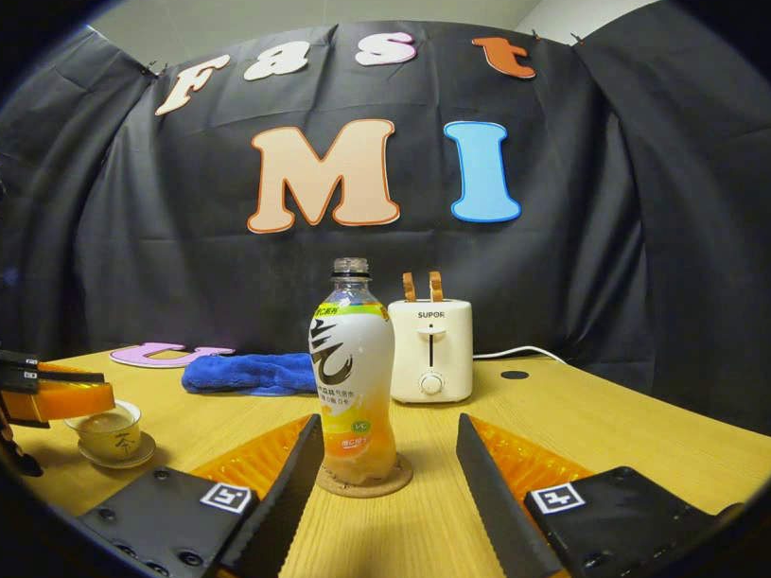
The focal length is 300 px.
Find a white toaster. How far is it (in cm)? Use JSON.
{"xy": [431, 324], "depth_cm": 44.4}
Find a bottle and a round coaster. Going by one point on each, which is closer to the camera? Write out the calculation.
Bottle: at (352, 339), depth: about 19.7 cm
Round coaster: at (398, 478), depth: about 23.0 cm
Comparison: 19.7 < 23.0
Closer: bottle
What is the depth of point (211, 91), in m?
0.769
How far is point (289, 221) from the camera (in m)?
0.765
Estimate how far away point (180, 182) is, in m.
0.785
